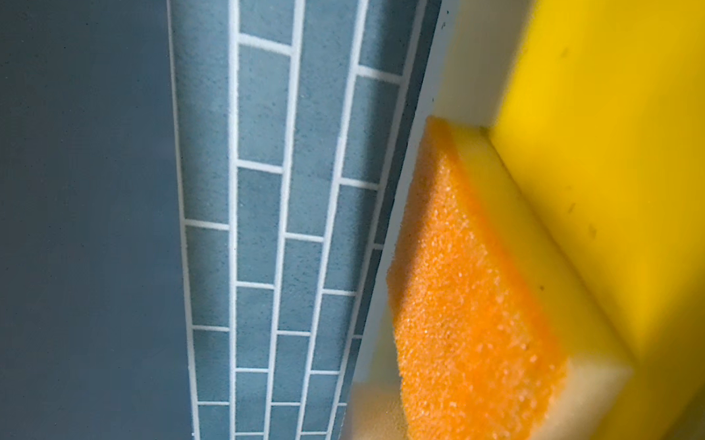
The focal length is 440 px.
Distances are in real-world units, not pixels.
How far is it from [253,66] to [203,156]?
0.084 m

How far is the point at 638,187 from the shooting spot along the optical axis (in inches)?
2.91

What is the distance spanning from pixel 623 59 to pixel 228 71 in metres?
0.325

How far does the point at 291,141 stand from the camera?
1.306ft

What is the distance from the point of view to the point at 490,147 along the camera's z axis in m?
0.143

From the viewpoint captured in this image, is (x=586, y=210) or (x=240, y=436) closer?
(x=586, y=210)

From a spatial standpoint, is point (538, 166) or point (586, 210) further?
point (538, 166)

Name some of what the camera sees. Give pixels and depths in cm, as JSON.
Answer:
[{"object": "orange sponge", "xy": [465, 327], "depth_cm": 10.3}]

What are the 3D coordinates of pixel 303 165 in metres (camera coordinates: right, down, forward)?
(-0.037, -0.041, 0.411)

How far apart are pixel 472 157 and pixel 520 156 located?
1.5 cm

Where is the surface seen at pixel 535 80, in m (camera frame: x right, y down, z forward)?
(0.052, -0.037, 0.122)

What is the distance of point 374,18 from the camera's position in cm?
34.9

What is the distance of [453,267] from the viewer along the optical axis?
0.116m

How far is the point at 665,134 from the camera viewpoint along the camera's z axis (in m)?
0.069

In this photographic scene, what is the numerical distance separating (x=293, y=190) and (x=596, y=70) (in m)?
0.345

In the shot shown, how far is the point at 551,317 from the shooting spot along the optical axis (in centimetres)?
7.4

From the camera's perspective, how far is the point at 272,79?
1.223 feet

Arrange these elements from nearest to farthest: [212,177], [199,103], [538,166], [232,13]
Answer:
1. [538,166]
2. [232,13]
3. [199,103]
4. [212,177]
